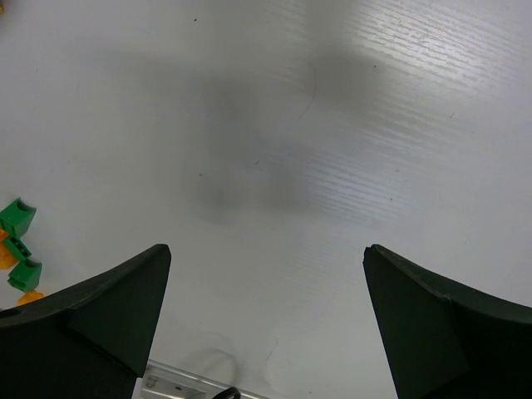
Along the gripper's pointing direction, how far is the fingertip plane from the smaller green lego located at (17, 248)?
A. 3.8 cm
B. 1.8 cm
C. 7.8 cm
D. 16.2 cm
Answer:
C
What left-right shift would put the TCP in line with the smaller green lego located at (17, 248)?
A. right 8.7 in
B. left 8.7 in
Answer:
B
